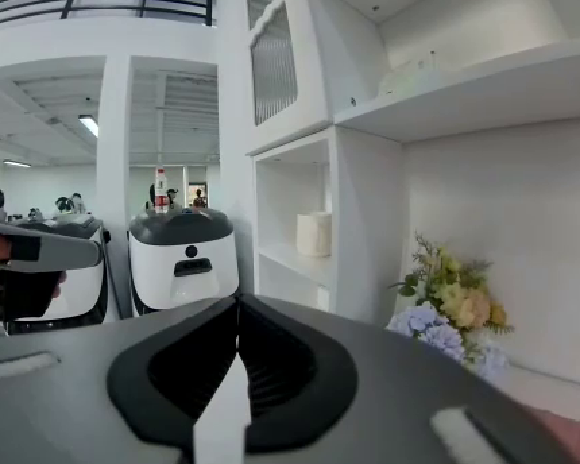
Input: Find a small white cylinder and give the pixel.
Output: [316, 234]
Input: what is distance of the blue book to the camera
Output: I can't spot any blue book.
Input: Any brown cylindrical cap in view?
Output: No.
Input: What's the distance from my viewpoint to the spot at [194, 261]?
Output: 0.821 m.
